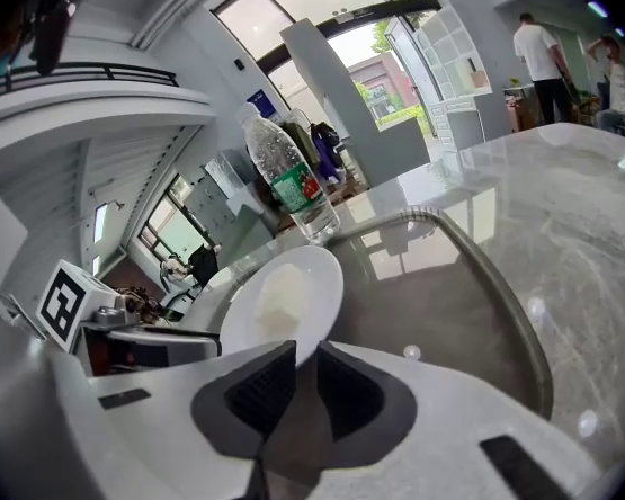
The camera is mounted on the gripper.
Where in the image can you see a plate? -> x=324, y=280
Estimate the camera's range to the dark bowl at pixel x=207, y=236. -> not in view
